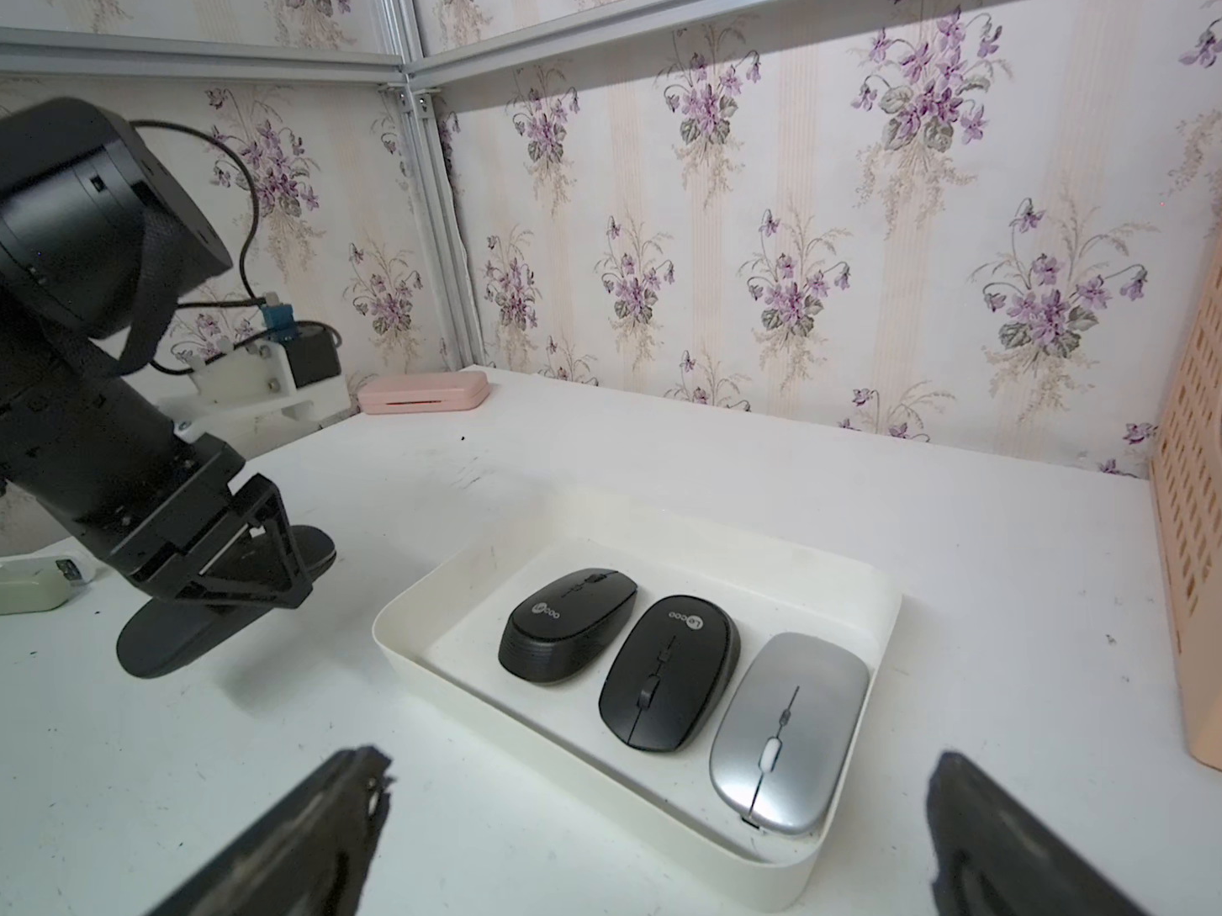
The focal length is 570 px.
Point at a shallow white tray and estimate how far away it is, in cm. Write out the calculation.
Pixel: (785, 585)
Endpoints: (566, 790), (736, 530)
Size in pixels = √((736 - 566)² + (790 - 530)²) = 311 px
Real size ≈ 19.0 cm
Distance from the camera = focal length × real size / size in pixels = 570 × 19.0 / 311 = 34.8 cm
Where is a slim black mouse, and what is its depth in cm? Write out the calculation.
Pixel: (672, 669)
Endpoints: (628, 744), (711, 603)
Size in pixels = √((711 - 628)² + (744 - 603)²) = 164 px
Real size ≈ 8.7 cm
Distance from the camera = focal length × real size / size in pixels = 570 × 8.7 / 164 = 30.2 cm
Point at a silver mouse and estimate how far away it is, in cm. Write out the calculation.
Pixel: (785, 733)
Endpoints: (752, 824), (819, 638)
Size in pixels = √((819 - 752)² + (824 - 638)²) = 198 px
Real size ≈ 10.2 cm
Distance from the camera = focal length × real size / size in pixels = 570 × 10.2 / 198 = 29.4 cm
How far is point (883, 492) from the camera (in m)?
0.48
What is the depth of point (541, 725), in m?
0.31
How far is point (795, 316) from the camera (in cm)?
61.3
